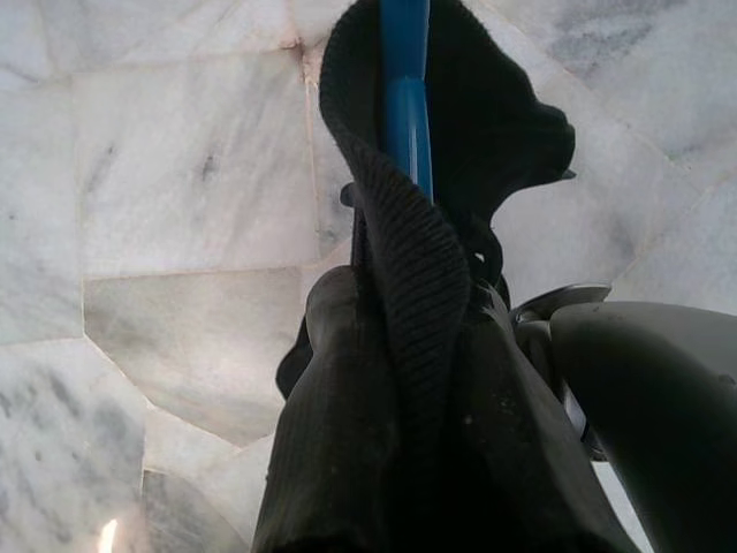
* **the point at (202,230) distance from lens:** 26 inches
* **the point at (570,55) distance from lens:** 24 inches
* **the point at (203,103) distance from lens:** 26 inches
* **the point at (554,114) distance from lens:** 5 inches
